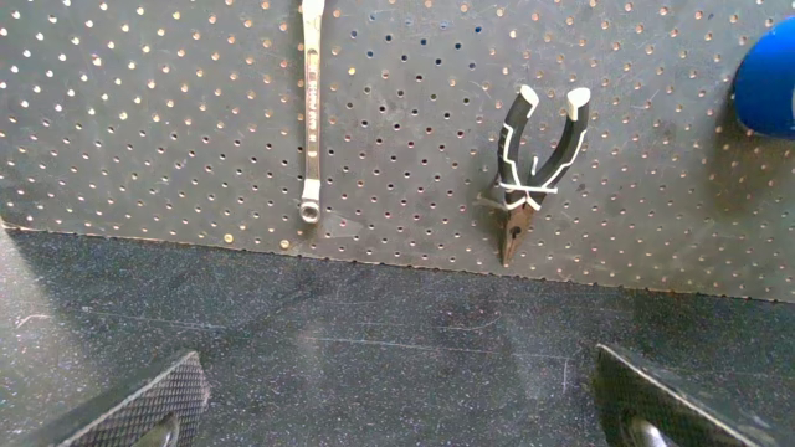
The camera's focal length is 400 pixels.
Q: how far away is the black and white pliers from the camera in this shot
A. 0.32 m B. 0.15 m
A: A
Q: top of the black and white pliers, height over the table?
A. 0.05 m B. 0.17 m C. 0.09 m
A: B
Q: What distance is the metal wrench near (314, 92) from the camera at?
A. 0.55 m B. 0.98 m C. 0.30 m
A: C
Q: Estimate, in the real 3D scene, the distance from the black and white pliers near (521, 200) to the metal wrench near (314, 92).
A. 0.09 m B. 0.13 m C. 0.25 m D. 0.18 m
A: D
